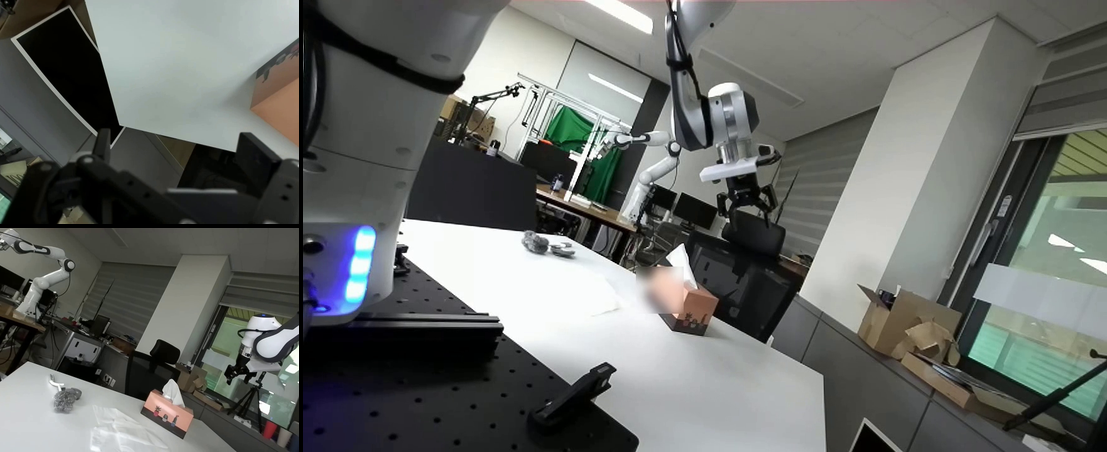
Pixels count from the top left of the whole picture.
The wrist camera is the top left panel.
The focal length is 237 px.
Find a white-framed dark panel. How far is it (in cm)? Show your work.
Pixel: (64, 69)
Endpoints: (39, 21), (117, 138)
Apparent size = sqrt((117 - 39)^2 + (138 - 21)^2) = 141 px
Real size: about 80.0 cm
Distance from the camera = focal length * real size / apparent size = 237 * 80.0 / 141 = 134.5 cm
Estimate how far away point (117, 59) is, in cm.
61.3
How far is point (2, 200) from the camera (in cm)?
176.0
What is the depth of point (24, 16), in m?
1.176
